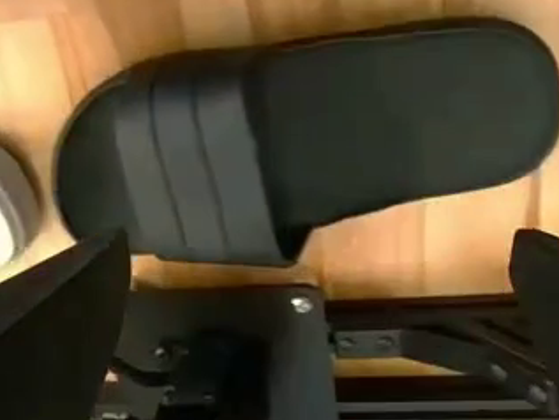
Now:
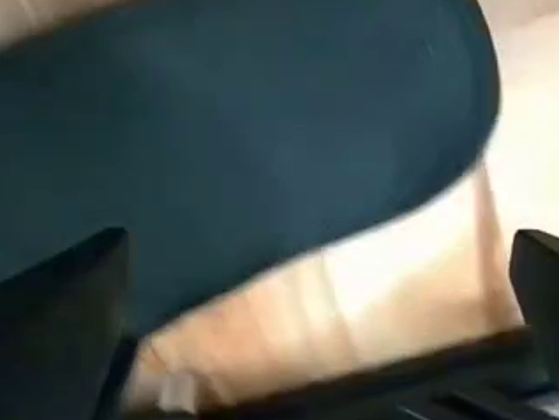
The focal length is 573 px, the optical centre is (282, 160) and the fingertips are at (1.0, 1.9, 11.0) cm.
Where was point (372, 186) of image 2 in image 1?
[472, 163]
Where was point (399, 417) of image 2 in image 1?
[450, 324]
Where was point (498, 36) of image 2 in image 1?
out of view
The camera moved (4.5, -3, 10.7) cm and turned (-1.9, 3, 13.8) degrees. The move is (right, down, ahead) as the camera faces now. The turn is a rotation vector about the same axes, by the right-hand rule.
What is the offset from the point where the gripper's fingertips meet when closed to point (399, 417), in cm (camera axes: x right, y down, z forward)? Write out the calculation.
Same point in image 1: (450, 324)
Lens distortion: small
Corrected for the turn = (450, 324) rotated by (1.9, -3, -13.8) degrees = (448, 261)
Shift in y = 261 − 417 = -156 px
Pixels from centre = 261 − 160 = 101 px
Depth = (focal length × move down − pixels from centre × move ahead) / shift = (573 × (-3) − 101 × 10.7) / (-156) = (-1719 − 1080.7) / (-156) = -2799.7 / (-156) = 17.9 cm
Right of the camera = (x − centre x) × depth / focal length = (399 − 282) × 17.9 / 573 = 3.7 cm
Down from the camera = (y − centre y) × depth / focal length = (417 − 160) × 17.9 / 573 = 8.0 cm
Offset = (right, down, depth) − fingertips = (3.7, 8.0, 17.9) − (1.0, 1.9, 11.0) = (2.7, 6.1, 6.9) cm
Is that point where the fingertips would close? no
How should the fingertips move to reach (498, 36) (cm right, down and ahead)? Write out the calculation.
Same point in image 1: out of view, so can't triangulate
Estimated depth ≈ 15.1 cm
Right of the camera = (x − centre x) × depth / focal length = (498 − 282) × 15.1 / 573 = 5.7 cm
Down from the camera = (y − centre y) × depth / focal length = (36 − 160) × 15.1 / 573 = -3.3 cm
Offset = (right, down, depth) − fingertips = (5.7, -3.3, 15.1) − (1.0, 1.9, 11.0) = (4.7, -5.2, 4.1) cm
Is that point where the fingertips would close? no
